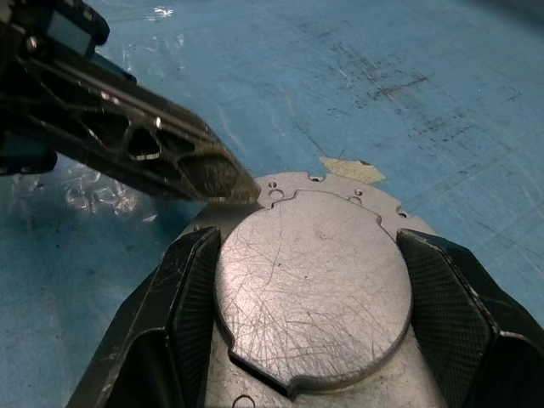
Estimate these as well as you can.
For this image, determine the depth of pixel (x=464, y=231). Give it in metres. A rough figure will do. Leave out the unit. 0.17
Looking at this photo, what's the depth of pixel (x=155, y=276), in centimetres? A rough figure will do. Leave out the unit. 7
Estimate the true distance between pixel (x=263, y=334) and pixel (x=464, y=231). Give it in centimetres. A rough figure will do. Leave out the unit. 13
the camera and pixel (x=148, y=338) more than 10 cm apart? No.
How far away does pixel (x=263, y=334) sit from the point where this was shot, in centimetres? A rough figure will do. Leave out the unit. 8
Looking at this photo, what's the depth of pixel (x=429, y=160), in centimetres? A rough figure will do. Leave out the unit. 20
